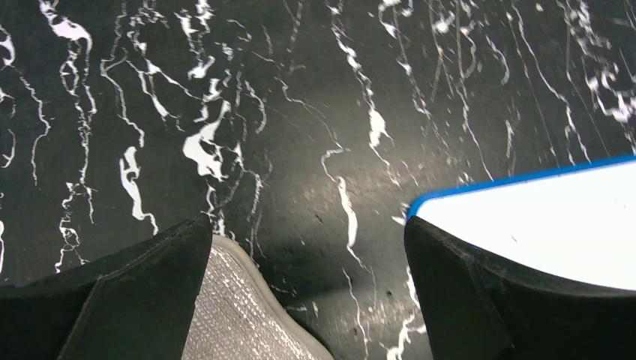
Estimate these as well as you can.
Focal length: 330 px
Question: How far from the camera would you say the surface at (x=603, y=245) is (centimetres)?
Answer: It's 22.6 centimeters away.

Question: What's the camera depth reading for the surface at (x=275, y=70) (centimetres)?
Answer: 24.1 centimeters or so.

Question: I'd like the distance from the camera to the surface at (x=502, y=342). Give it in centimetres.
Answer: Roughly 7.4 centimeters.

Question: what depth is the surface at (x=494, y=67) at
Give it in centimetres.
Answer: It's roughly 24.8 centimeters from the lens.

Question: Estimate how far from the lens the surface at (x=448, y=25) is. Give it in centimetres.
Answer: I'd estimate 25.2 centimeters.

Question: Please report the distance between the lens and the surface at (x=499, y=40). Give it in centimetres.
Answer: Roughly 25.1 centimeters from the viewpoint.

Question: Where along the depth axis is the surface at (x=243, y=186), counting from the camera (centimetres)?
Answer: 22.6 centimeters, roughly.

